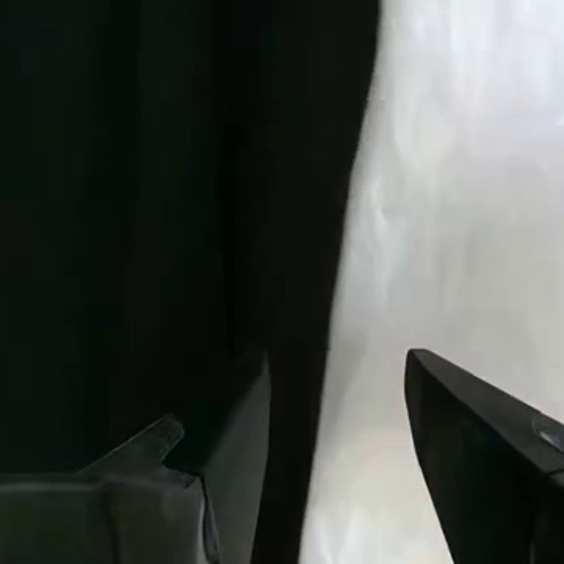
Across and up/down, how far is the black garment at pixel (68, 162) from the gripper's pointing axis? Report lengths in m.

The alignment correction needed for the black garment at pixel (68, 162) in the gripper frame is 0.072 metres left and 0.040 metres up.

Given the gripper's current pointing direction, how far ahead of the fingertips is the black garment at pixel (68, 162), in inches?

1.9 inches more.

